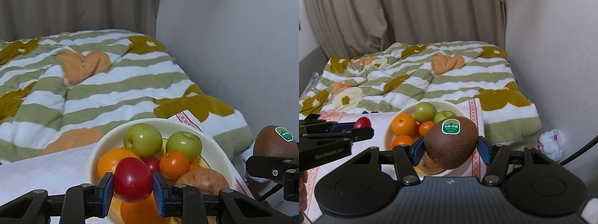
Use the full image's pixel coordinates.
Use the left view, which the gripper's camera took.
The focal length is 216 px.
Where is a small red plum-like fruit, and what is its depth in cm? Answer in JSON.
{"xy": [132, 179], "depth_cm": 14.0}
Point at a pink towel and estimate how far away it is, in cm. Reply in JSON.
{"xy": [5, 184], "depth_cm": 26.8}
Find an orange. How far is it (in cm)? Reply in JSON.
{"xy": [143, 216], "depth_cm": 21.9}
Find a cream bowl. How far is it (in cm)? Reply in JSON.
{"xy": [218, 150], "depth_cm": 30.7}
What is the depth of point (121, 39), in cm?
100.3
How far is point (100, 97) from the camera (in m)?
0.728
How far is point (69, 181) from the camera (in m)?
0.287
